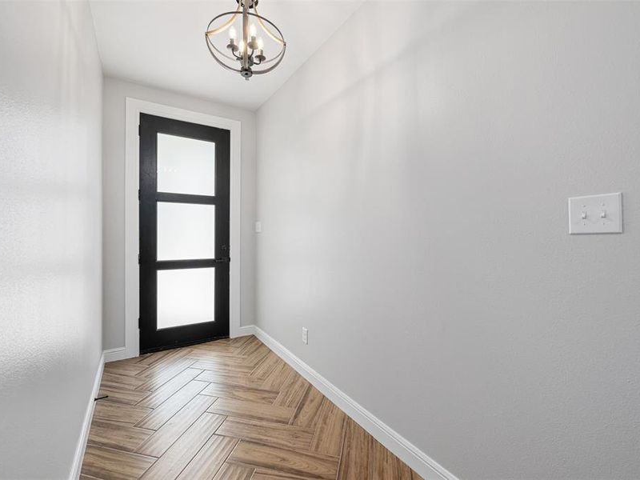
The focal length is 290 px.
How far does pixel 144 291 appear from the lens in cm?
285

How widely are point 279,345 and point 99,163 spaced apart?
227cm

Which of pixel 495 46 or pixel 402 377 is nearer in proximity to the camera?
pixel 495 46

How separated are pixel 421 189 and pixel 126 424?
2.25 metres

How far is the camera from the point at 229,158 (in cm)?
329

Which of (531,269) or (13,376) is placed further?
(531,269)

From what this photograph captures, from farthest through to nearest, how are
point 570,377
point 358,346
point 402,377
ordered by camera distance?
point 358,346
point 402,377
point 570,377

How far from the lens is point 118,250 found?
2.72 meters

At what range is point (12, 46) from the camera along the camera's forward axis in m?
0.72

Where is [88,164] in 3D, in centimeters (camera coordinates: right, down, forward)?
(-148, -48, 180)

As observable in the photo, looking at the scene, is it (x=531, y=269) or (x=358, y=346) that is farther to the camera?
(x=358, y=346)

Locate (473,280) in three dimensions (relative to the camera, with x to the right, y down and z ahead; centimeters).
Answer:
(66, 17, 127)

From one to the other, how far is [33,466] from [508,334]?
163cm

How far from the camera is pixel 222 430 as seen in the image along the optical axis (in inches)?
69.6

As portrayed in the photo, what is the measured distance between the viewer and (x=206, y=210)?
319 cm

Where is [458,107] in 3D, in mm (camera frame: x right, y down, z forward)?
(619, -593, 1323)

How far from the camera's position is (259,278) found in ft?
11.0

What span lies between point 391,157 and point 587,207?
0.90 metres

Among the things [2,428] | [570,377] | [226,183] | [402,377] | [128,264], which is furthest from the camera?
[226,183]

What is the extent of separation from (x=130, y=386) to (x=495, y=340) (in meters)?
2.54

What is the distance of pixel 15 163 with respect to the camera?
730 millimetres

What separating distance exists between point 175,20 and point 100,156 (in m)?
1.27

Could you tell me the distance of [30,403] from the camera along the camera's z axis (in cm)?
81
